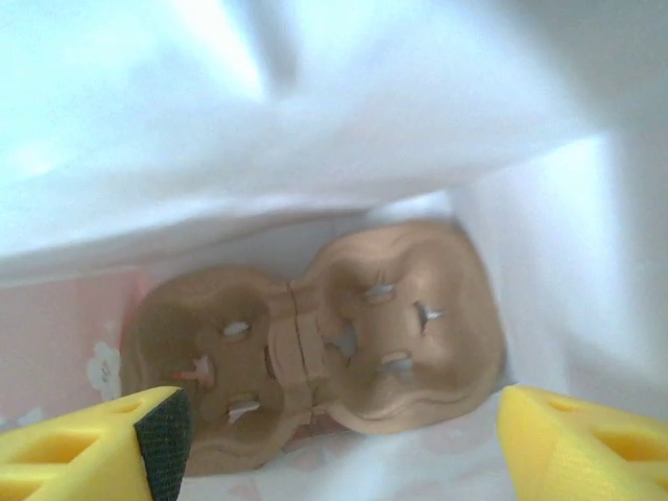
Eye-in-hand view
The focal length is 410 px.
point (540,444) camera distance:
7.5 cm
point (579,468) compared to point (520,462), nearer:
point (579,468)
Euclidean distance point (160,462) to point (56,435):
1.9 cm
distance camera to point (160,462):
7.9 cm
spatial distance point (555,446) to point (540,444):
0.6 cm
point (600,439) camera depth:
6.7 cm
